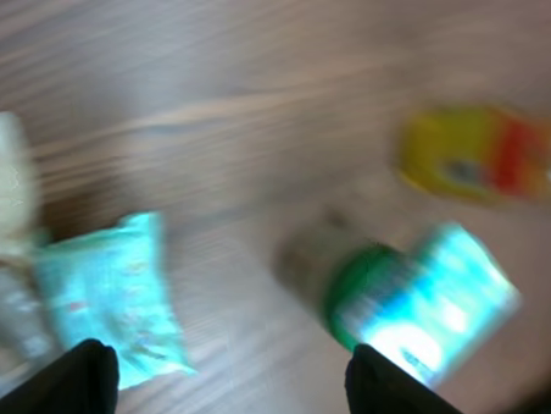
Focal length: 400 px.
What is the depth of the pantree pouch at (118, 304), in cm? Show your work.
Actual size ≈ 6.7 cm
Edges: (53, 322), (165, 292)
Size in the image = √((165 − 53)² + (322 − 292)²) = 116 px
Depth = focal length × actual size ÷ size in the image = 400 × 6.7 ÷ 116 = 23.1 cm
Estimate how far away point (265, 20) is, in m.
0.250
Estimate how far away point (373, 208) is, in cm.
30.3
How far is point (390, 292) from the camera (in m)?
0.200
